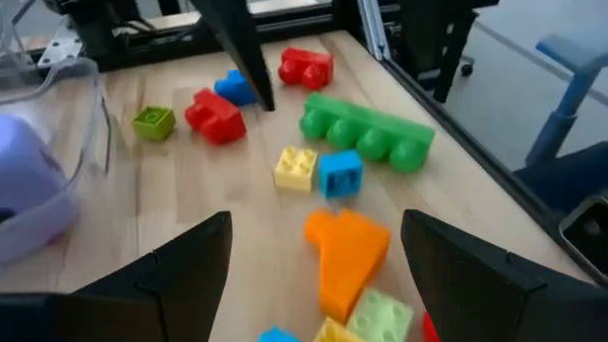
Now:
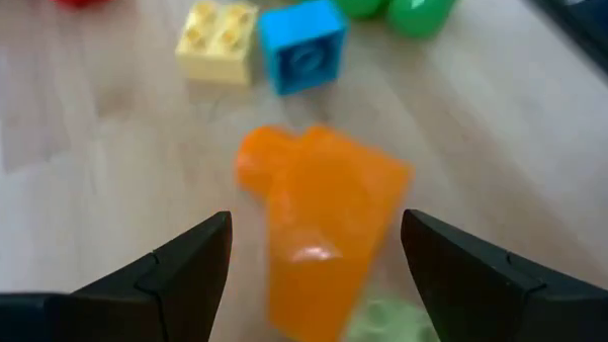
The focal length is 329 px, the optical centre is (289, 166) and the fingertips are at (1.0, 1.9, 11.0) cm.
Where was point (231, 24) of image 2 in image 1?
[304, 159]
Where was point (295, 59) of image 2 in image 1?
[336, 179]
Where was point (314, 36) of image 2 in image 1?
[346, 168]
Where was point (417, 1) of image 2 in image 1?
[401, 154]
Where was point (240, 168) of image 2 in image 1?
[305, 230]
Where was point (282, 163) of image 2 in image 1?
[327, 229]
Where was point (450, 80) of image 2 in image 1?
[423, 196]
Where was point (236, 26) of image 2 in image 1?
[306, 161]
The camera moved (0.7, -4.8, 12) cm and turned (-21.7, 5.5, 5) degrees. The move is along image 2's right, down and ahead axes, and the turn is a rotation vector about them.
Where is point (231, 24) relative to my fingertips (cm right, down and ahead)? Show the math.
Match in image 1: (304, 159)
Lens distortion: small, but the parallax is too slight for a reliable depth
Depth by eye ≈ 14.8 cm
Right of the camera = (x − centre x) × depth ÷ focal length = (231 − 289) × 14.8 ÷ 329 = -2.6 cm
Down from the camera = (y − centre y) × depth ÷ focal length = (24 − 166) × 14.8 ÷ 329 = -6.4 cm
Offset = (right, down, depth) − fingertips = (-2.6, -6.4, 14.8) − (1.0, 1.9, 11.0) = (-3.6, -8.3, 3.8) cm
Between the fingers? no
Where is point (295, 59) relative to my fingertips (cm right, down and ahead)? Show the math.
Match in image 1: (336, 179)
Lens distortion: small, but the parallax is too slight for a reliable depth
Depth by eye ≈ 13.7 cm
Right of the camera = (x − centre x) × depth ÷ focal length = (295 − 289) × 13.7 ÷ 329 = 0.2 cm
Down from the camera = (y − centre y) × depth ÷ focal length = (59 − 166) × 13.7 ÷ 329 = -4.5 cm
Offset = (right, down, depth) − fingertips = (0.2, -4.5, 13.7) − (1.0, 1.9, 11.0) = (-0.8, -6.4, 2.7) cm
Between the fingers? no
